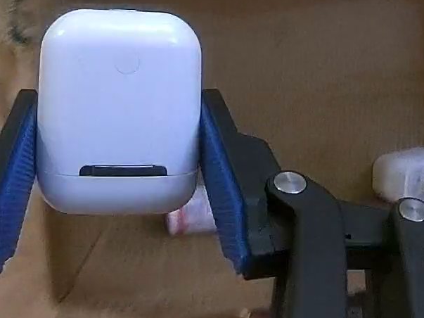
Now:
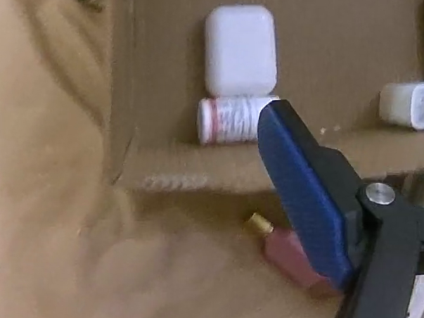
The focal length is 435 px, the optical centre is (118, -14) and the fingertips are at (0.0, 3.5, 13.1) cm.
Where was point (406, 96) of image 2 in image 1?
[399, 173]
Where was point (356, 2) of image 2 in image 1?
[345, 70]
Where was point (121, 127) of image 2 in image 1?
[71, 240]
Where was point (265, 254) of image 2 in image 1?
out of view
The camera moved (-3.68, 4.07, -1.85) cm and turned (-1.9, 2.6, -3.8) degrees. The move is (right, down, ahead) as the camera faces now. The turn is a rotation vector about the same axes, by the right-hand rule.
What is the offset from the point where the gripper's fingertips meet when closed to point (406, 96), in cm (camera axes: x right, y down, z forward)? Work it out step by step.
In image 1: (399, 173)
Lens distortion: too large to triangulate
Depth by eye ≈ 21.7 cm
Right of the camera ≈ 17.6 cm
Down from the camera ≈ 6.7 cm
From the fingertips = (right, down, depth) − fingertips = (17.6, 6.7, 21.7) − (0.0, 3.5, 13.1) = (17.6, 3.2, 8.6) cm
Is that point where the fingertips would close? no
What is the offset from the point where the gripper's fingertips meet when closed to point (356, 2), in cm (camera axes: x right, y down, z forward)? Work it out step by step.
In image 1: (345, 70)
Lens distortion: too large to triangulate
Depth by eye ≈ 26.4 cm
Right of the camera ≈ 16.2 cm
Down from the camera ≈ 1.1 cm
From the fingertips = (right, down, depth) − fingertips = (16.2, 1.1, 26.4) − (0.0, 3.5, 13.1) = (16.2, -2.4, 13.3) cm
Is that point where the fingertips would close? no
